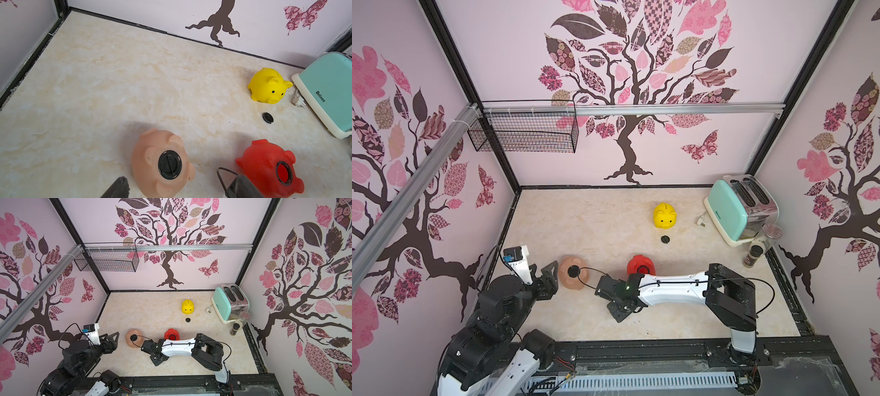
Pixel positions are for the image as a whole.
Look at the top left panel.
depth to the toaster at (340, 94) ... 57.3 cm
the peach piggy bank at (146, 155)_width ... 9.9 cm
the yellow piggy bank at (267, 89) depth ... 52.9 cm
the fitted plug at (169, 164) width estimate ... 4.2 cm
